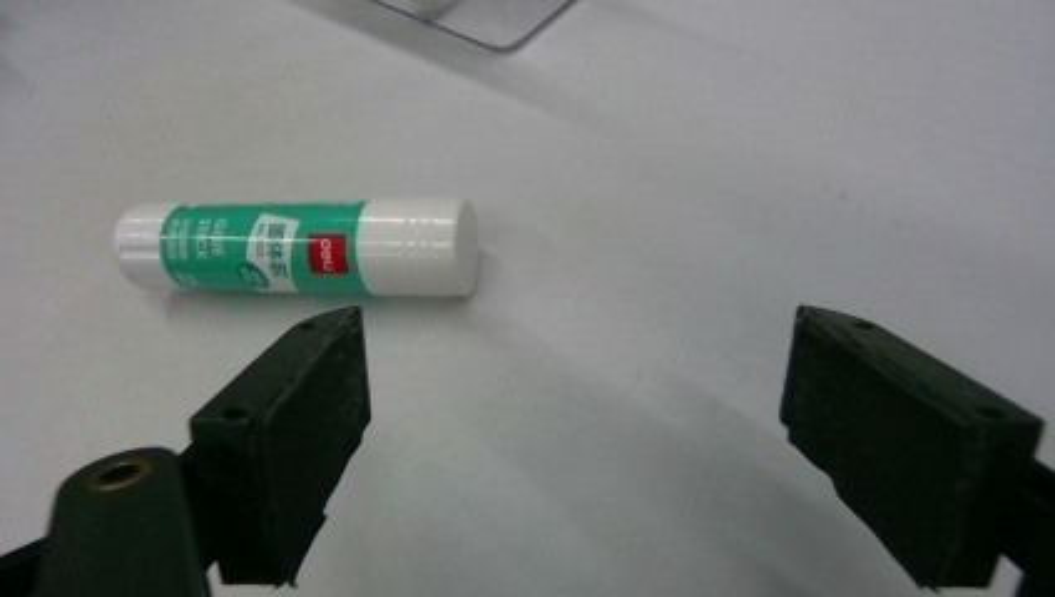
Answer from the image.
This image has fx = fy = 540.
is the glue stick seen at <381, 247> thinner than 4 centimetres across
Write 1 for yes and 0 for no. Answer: 1
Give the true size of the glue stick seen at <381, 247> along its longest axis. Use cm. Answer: close to 10.0 centimetres
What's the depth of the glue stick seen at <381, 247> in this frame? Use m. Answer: It's 0.132 metres away.
